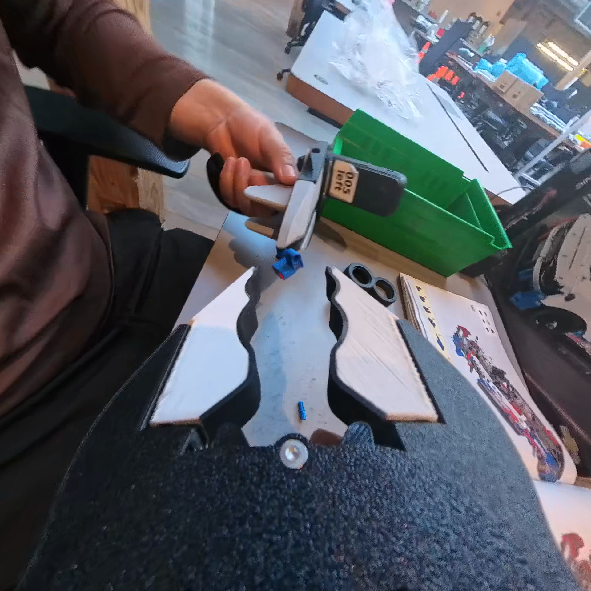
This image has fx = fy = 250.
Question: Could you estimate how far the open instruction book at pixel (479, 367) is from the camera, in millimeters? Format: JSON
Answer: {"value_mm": 337}

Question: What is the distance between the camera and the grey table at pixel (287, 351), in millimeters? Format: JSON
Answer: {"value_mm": 259}

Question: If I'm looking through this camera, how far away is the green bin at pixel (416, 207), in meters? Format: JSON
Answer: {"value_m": 0.356}

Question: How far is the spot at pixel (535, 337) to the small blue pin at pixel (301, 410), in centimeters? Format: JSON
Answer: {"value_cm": 41.0}

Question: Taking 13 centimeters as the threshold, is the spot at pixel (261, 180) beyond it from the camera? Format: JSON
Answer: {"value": true}

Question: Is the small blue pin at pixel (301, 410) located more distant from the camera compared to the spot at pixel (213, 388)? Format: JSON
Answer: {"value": true}

